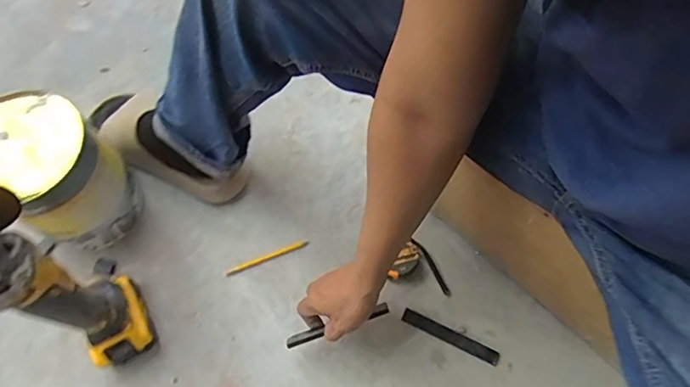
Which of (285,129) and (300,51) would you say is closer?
(300,51)

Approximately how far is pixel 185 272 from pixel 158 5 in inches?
21.19

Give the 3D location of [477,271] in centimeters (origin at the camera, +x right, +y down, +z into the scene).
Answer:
(20.3, 11.9, 77.8)

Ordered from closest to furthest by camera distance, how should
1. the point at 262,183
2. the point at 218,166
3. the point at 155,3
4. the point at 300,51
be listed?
the point at 300,51
the point at 218,166
the point at 262,183
the point at 155,3

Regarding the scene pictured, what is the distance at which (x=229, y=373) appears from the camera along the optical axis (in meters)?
0.726

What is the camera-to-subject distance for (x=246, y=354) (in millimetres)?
737

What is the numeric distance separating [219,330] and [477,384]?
377 mm

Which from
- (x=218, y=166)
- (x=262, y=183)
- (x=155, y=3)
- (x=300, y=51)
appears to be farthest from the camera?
(x=155, y=3)

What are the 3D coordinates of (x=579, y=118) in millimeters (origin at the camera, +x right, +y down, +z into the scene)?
(167, -54, 362)

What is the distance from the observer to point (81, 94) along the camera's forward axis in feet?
2.853

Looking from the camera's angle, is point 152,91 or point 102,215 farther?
point 152,91

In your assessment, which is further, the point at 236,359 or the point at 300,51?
the point at 236,359

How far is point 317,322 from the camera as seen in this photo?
698 millimetres

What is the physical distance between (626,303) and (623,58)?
0.707 feet

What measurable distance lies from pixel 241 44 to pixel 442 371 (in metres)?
0.518

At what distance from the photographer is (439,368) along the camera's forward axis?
0.722m

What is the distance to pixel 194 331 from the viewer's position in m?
0.752

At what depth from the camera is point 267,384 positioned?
28.55 inches

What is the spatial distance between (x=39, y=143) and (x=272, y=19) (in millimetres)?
405

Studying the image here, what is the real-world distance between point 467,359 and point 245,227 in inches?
15.38

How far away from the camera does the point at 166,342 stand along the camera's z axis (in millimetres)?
749

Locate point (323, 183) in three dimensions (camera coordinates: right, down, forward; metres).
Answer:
(-0.036, -0.016, 0.838)

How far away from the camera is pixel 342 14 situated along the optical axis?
43.8cm
